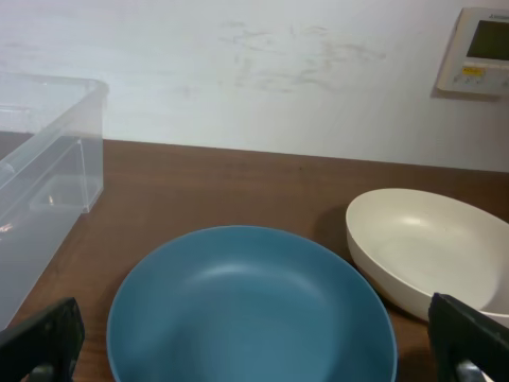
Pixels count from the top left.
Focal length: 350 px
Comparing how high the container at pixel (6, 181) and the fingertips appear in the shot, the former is higher.
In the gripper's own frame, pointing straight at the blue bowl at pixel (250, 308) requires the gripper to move down.
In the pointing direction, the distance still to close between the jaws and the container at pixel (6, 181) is 143 millimeters.
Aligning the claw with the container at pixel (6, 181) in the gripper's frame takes 166 millimeters left and 21 millimeters down.
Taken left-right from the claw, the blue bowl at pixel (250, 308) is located 2 millimeters right.
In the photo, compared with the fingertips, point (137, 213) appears higher.
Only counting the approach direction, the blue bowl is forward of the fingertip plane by 163 millimeters.
